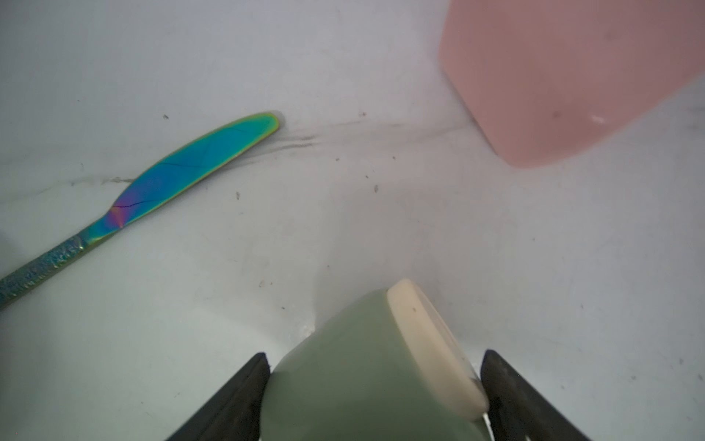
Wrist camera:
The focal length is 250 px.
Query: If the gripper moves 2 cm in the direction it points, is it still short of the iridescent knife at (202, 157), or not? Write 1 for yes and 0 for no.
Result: 1
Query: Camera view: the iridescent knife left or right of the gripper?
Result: left
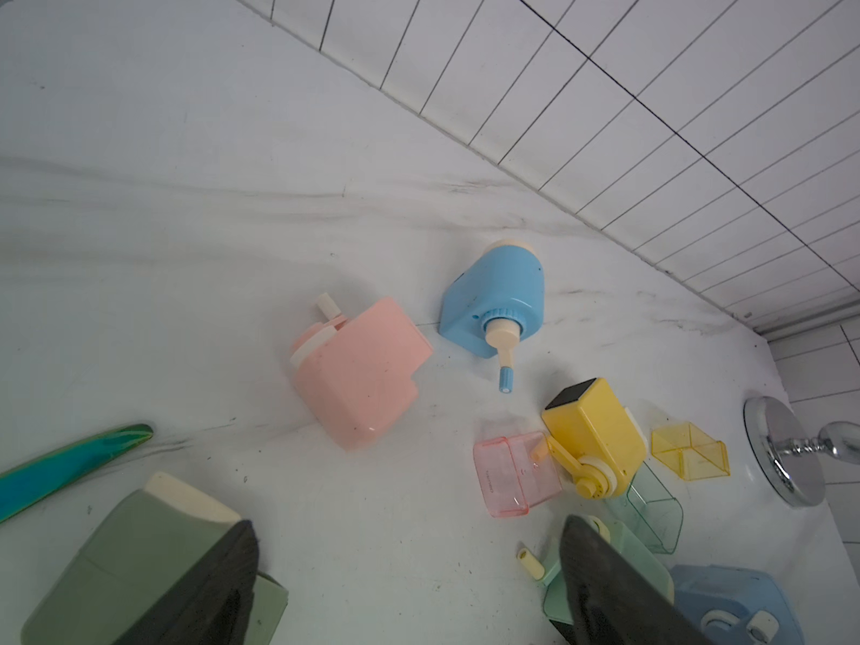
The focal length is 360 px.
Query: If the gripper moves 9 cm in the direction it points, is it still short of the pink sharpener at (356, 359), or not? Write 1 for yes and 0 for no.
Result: 1
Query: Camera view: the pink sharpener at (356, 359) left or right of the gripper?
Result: left
